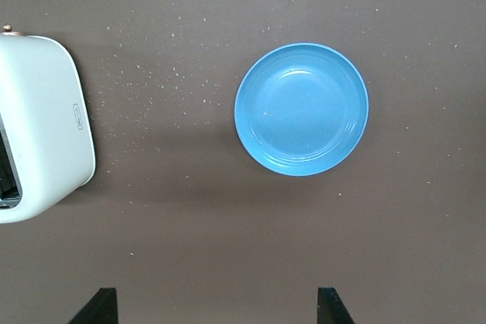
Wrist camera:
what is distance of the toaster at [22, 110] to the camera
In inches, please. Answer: Its depth is about 14.8 inches.
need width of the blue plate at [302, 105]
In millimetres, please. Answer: About 196 millimetres across.
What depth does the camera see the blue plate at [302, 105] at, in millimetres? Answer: Close to 515 millimetres.
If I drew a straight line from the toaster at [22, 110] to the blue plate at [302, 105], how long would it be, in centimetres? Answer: I'd say 36.7 centimetres.
